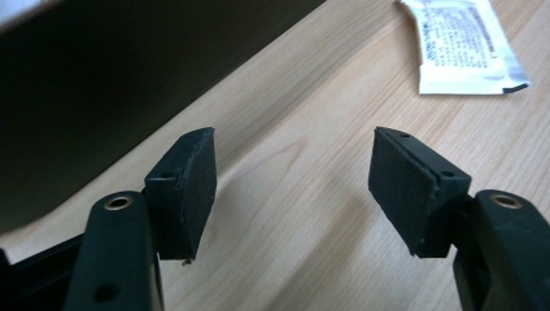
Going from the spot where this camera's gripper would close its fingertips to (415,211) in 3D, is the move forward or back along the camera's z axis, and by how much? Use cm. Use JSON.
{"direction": "back", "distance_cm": 3.7}

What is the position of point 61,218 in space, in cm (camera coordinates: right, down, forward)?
(-8.0, 2.3, 10.4)

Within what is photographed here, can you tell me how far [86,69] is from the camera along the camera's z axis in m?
0.076

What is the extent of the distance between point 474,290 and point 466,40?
4.68 inches

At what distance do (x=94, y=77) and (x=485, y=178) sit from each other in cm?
14.8

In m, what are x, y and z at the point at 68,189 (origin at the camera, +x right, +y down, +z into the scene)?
(-0.077, 0.013, 0.103)

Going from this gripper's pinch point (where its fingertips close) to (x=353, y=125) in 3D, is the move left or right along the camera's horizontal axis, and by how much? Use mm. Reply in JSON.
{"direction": "right", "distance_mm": 25}

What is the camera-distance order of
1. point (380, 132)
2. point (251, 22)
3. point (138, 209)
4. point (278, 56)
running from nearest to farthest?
1. point (138, 209)
2. point (380, 132)
3. point (251, 22)
4. point (278, 56)

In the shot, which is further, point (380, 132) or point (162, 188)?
point (380, 132)

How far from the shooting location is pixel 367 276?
0.331ft

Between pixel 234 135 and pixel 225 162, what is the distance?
13 mm

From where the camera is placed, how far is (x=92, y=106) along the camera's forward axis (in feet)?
0.283

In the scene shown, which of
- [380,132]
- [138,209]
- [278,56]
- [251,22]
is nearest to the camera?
[138,209]

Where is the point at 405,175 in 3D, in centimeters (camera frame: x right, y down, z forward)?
(3.7, 0.6, 7.9)

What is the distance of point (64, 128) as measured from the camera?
0.084 meters

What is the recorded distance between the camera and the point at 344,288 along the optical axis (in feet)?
0.325

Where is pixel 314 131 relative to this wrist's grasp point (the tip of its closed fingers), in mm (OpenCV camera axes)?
(7, -12, 11)

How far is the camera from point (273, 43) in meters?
0.141

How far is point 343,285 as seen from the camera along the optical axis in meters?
0.099

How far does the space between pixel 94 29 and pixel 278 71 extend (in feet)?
0.262

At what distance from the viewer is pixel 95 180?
11.0 cm

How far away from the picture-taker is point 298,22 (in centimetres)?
14.7

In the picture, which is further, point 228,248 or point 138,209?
point 228,248

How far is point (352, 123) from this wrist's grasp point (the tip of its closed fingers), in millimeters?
32

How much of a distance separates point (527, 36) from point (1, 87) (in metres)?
0.219

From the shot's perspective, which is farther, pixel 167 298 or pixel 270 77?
pixel 270 77

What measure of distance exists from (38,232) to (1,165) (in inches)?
1.47
